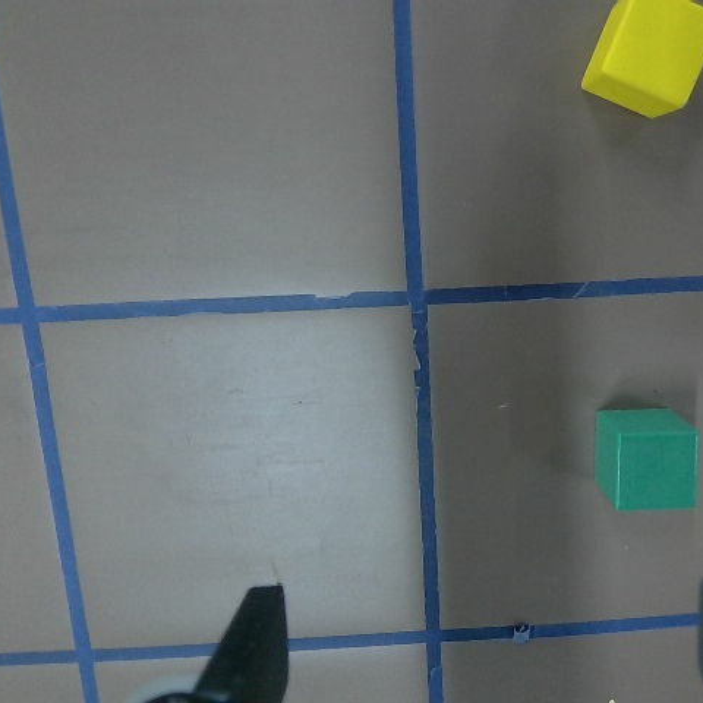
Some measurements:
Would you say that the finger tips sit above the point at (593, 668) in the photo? Yes.
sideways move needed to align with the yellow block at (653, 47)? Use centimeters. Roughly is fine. 10 centimeters right.
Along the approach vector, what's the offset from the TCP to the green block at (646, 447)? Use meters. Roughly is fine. 0.24 meters.
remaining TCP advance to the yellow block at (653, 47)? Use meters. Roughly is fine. 0.22 meters.
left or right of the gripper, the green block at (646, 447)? Right.
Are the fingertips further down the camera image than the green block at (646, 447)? Yes.
